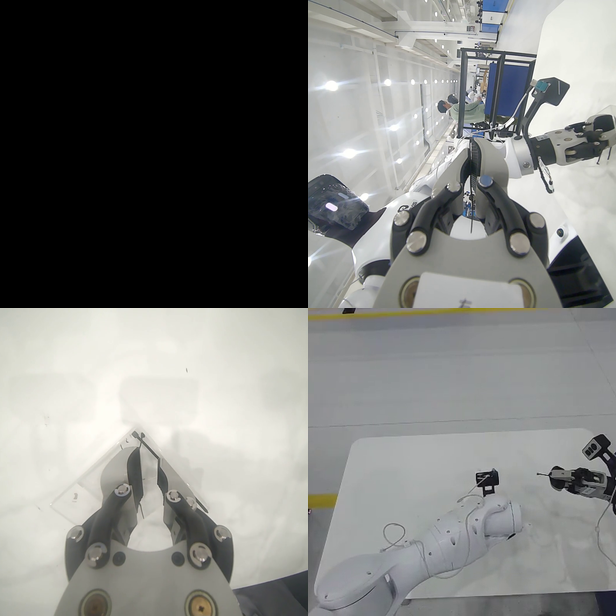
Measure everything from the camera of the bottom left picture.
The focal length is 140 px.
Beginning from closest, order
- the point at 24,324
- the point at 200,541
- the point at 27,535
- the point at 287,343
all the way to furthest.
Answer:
the point at 200,541 < the point at 24,324 < the point at 287,343 < the point at 27,535

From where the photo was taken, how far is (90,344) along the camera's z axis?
11.1 centimetres

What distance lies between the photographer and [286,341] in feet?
0.407

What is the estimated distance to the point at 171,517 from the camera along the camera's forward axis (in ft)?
0.273

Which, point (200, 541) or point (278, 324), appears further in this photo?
point (278, 324)

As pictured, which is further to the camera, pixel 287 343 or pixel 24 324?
pixel 287 343

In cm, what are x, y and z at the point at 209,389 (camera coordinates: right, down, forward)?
(5.3, -6.9, 13.1)

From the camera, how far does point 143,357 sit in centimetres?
11.8

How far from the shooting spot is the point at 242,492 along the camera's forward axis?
171mm

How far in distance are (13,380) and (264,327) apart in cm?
23.6

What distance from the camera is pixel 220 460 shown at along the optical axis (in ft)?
0.507

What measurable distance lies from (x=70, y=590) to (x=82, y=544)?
0.020 metres

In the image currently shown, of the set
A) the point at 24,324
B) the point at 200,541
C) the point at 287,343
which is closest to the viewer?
the point at 200,541

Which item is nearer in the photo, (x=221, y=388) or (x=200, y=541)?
(x=200, y=541)

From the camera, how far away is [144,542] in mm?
178

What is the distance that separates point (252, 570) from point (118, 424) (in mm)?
312

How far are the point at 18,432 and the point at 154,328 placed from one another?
15.6 cm

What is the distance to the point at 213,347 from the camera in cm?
12.1

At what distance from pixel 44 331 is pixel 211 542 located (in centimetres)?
19.7

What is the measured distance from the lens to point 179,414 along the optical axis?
0.445 ft

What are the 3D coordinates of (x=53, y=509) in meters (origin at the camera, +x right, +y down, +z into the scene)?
(-0.115, 0.054, 0.152)

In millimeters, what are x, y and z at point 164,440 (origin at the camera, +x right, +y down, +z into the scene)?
(11, -22, 142)

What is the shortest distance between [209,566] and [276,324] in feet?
0.685
